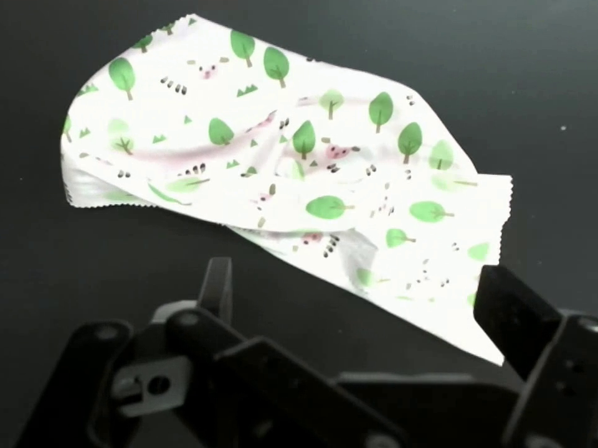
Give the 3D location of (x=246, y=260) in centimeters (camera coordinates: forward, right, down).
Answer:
(27.3, -3.1, 2.2)

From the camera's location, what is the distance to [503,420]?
87mm

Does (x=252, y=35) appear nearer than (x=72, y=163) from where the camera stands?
No

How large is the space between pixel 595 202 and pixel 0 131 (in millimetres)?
346

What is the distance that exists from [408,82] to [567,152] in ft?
0.332

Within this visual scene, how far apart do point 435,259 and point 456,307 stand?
3.0cm

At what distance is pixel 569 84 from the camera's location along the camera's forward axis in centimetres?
26.6

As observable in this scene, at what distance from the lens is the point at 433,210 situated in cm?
26.6

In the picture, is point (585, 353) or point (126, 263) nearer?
point (585, 353)

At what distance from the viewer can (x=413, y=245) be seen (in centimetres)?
26.4

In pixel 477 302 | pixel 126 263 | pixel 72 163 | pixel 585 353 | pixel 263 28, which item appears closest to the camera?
pixel 585 353

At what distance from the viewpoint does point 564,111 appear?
0.269 m

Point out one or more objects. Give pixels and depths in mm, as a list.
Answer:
- cloth [243,134]: 251 mm

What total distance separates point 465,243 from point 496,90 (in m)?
0.088

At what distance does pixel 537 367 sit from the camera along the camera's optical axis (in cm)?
9.5

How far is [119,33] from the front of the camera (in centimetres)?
24.3

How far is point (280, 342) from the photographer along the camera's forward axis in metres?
0.285

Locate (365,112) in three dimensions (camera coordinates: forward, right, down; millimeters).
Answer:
(250, 36, -60)
